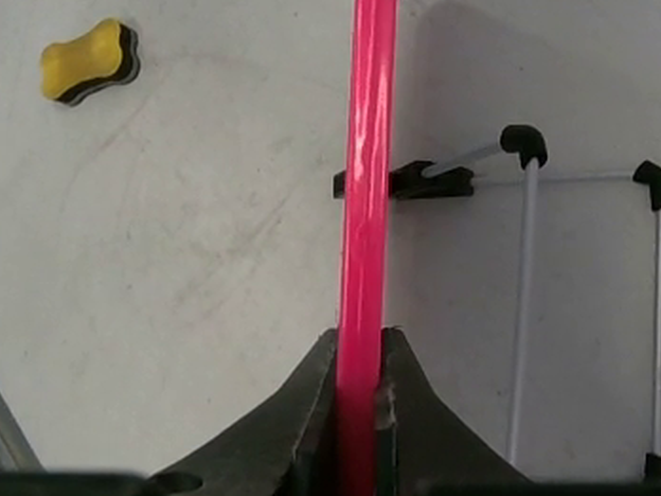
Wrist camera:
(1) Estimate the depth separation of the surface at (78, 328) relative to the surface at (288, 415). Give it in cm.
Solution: ~41.1 cm
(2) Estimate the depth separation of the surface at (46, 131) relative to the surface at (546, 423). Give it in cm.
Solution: ~19.0 cm
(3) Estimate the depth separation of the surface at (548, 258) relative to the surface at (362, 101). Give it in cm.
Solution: ~24.8 cm
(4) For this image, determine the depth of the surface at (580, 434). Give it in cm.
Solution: ~34.6 cm
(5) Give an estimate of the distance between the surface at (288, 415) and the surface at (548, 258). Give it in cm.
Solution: ~28.7 cm
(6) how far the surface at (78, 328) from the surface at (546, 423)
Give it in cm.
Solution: ~31.6 cm
